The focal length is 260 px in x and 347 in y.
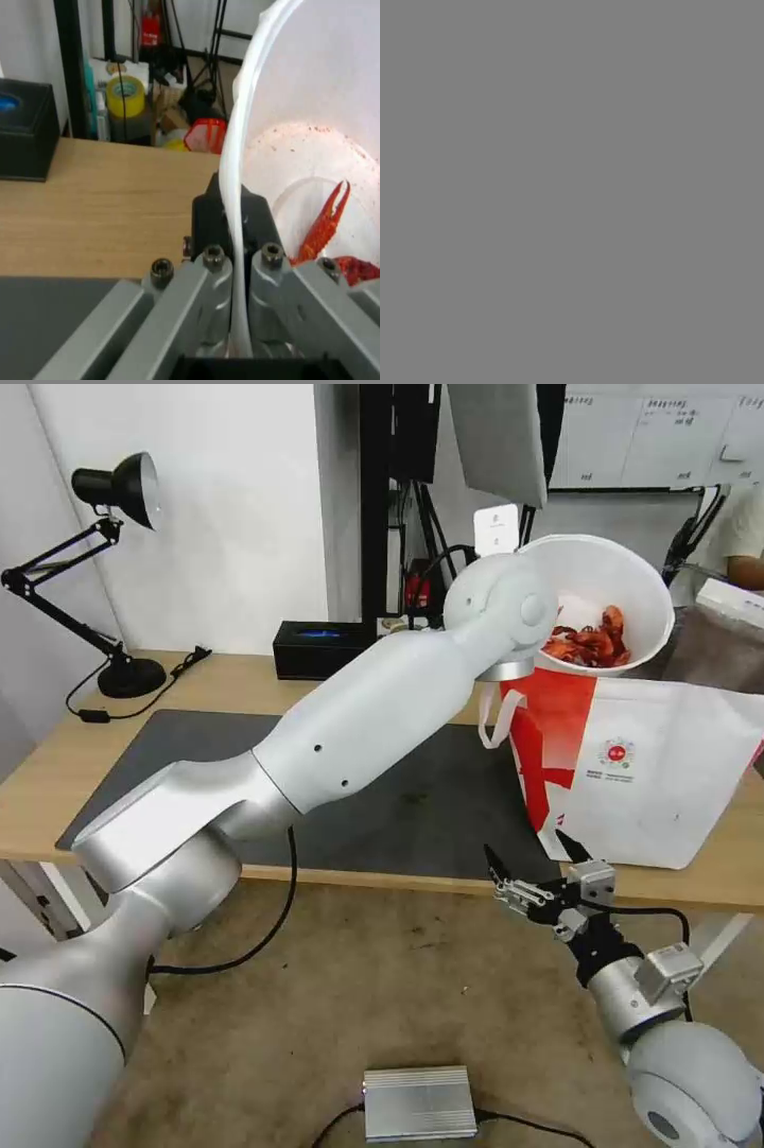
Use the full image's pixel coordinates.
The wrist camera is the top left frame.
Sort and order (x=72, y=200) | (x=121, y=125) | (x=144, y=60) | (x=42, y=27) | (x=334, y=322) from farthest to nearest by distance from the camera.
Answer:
(x=144, y=60) > (x=121, y=125) > (x=42, y=27) > (x=72, y=200) > (x=334, y=322)

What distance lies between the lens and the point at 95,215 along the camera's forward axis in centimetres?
49.5

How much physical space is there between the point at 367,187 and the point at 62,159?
1.804ft

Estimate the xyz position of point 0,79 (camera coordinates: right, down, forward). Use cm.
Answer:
(-37.2, -16.3, 52.0)

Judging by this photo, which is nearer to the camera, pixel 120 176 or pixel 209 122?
pixel 120 176

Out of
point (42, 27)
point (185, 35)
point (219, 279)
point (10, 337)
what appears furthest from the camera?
point (185, 35)

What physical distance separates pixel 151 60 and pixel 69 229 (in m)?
1.77

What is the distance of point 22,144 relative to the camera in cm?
46.2

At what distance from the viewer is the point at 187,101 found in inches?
78.52

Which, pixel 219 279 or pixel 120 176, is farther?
pixel 120 176

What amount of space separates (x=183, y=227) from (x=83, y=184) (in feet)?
0.70

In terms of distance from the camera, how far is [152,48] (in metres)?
2.16

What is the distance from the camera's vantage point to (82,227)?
0.48m

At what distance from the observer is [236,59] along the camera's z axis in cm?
274.6

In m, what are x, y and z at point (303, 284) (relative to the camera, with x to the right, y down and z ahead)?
(0.036, 0.022, 0.079)

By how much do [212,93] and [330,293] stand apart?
220.0 centimetres

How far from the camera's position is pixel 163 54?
84.69 inches

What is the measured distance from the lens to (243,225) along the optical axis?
11.6cm

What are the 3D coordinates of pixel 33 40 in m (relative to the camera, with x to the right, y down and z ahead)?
(-0.370, -0.266, 0.622)

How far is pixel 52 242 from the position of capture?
45.0 centimetres

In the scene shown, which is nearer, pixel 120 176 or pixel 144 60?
pixel 120 176

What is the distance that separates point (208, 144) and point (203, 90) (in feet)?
2.33

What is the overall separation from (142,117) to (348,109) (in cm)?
72.4
